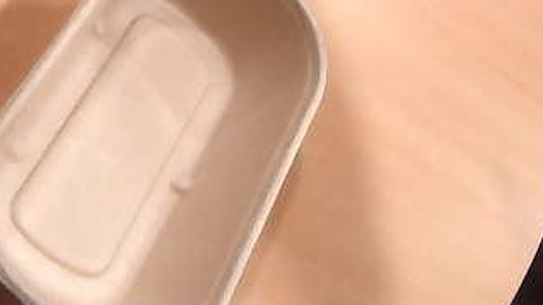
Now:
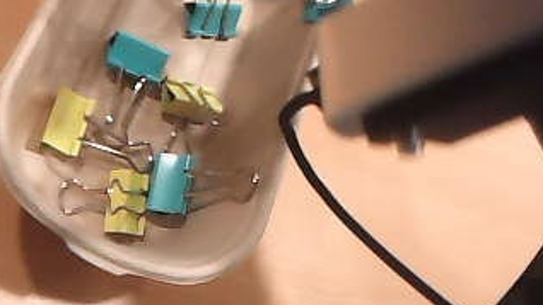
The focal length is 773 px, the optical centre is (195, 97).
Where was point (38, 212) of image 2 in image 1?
[4, 274]
